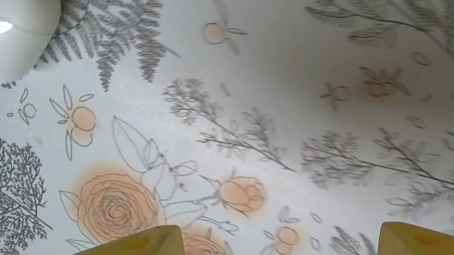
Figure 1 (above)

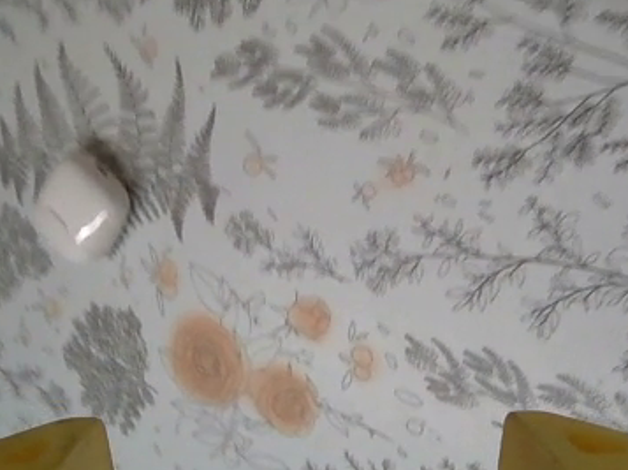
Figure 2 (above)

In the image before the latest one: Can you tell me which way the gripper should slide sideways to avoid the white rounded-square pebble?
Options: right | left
right
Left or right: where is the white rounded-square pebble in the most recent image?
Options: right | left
left
